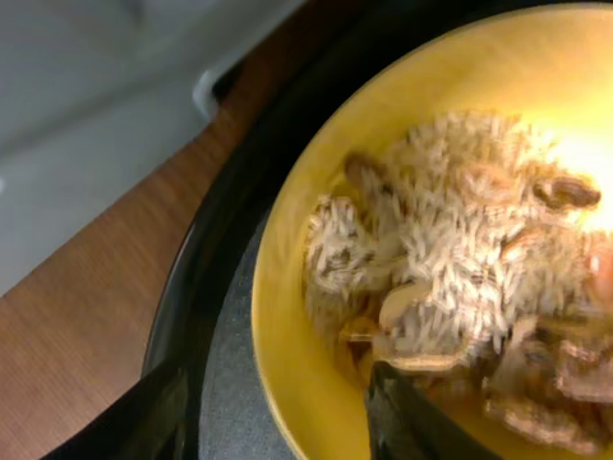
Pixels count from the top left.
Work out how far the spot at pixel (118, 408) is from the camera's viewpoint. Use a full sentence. From the viewpoint of this photo, the spot at pixel (118, 408) is 0.067 m away.
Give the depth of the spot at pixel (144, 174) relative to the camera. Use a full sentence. The range from the camera to the spot at pixel (144, 174) is 0.132 m.
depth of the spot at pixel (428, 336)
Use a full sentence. Relative to the camera, the spot at pixel (428, 336) sits at a depth of 0.115 m.
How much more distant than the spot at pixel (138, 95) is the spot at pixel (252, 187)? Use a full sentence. The additional distance from the camera to the spot at pixel (252, 187), beyond the spot at pixel (138, 95), is 0.038 m.
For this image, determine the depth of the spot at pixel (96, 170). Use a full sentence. The spot at pixel (96, 170) appears at a camera distance of 0.101 m.
